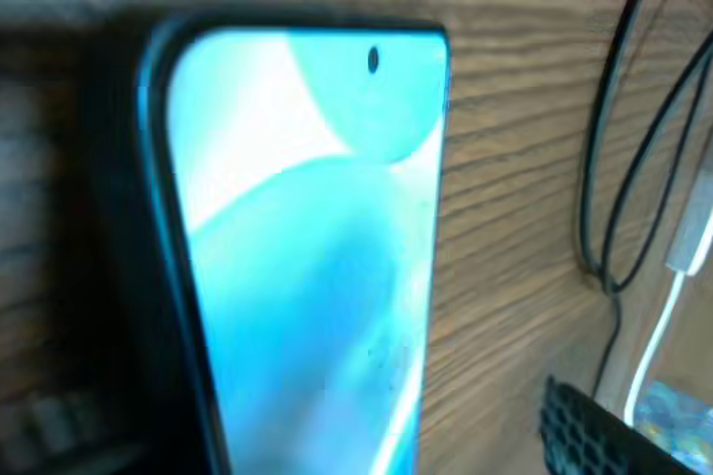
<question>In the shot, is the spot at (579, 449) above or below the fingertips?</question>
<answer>Below</answer>
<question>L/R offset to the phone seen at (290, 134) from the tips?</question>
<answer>Left 0.6 in</answer>
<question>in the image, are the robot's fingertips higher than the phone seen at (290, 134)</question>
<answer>No</answer>
